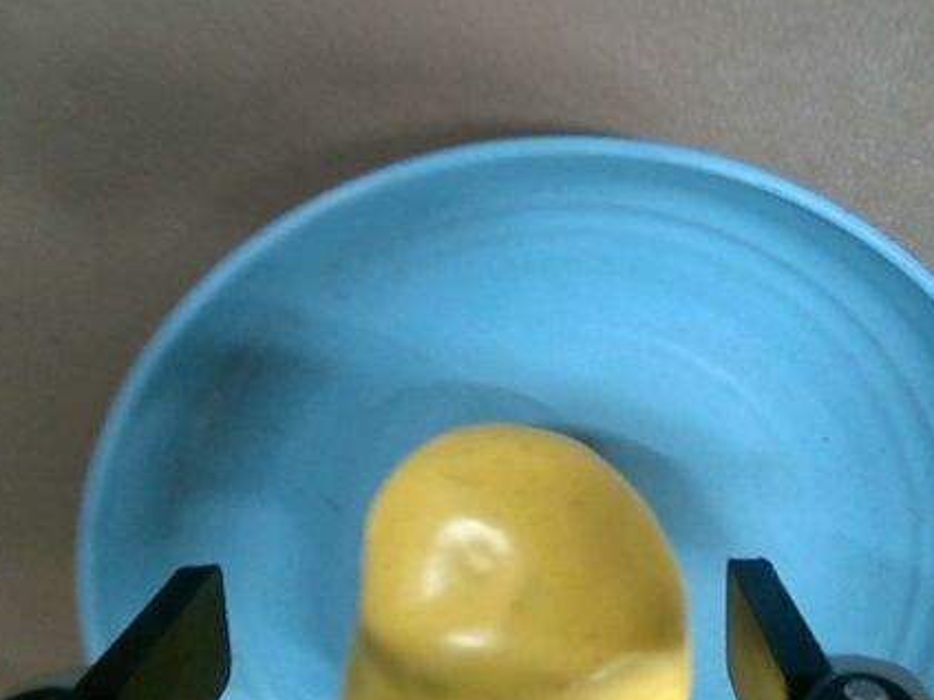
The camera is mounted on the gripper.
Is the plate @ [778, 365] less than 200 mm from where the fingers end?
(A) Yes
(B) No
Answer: (A)
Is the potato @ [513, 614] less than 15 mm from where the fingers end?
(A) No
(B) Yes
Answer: (A)
